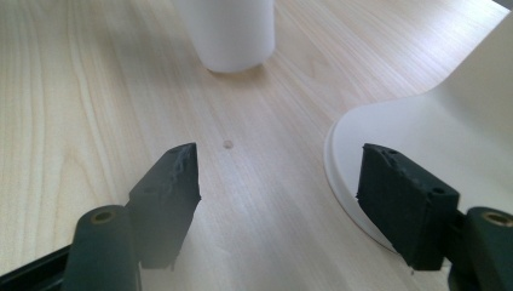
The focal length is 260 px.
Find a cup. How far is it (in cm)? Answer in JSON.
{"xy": [229, 24], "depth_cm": 16.8}
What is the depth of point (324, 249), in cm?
12.7
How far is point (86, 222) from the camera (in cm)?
6.3
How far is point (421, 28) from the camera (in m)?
0.285
